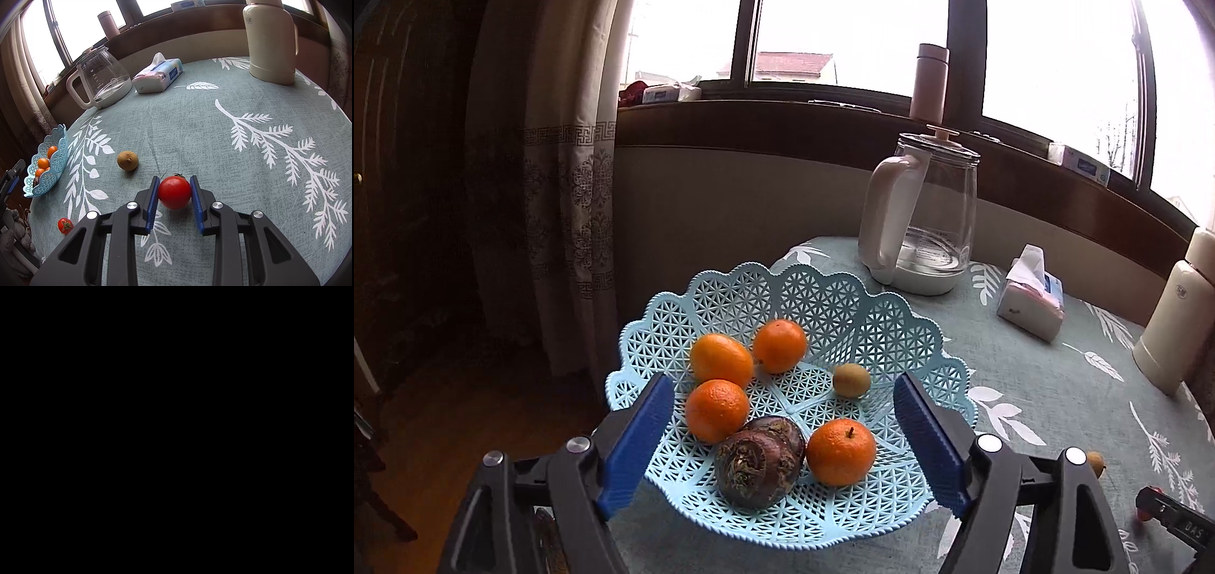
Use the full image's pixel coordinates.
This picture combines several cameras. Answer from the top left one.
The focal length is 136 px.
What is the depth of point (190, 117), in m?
0.20
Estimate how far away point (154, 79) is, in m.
0.29
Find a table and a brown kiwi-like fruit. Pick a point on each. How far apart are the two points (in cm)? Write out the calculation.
Table: at (220, 132), depth ≈ 16.9 cm
Brown kiwi-like fruit: at (128, 160), depth ≈ 16.2 cm
Offset in the image plane ≈ 12.3 cm
Depth offset = 16.9 - 16.2 = 0.7 cm
Total distance = sqrt(offset in the image plane^2 + depth offset^2) = sqrt(12.3^2 + 0.7^2) = 12.3 cm
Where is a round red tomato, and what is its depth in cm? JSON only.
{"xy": [174, 192], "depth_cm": 10.4}
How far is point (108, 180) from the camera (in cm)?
17.6
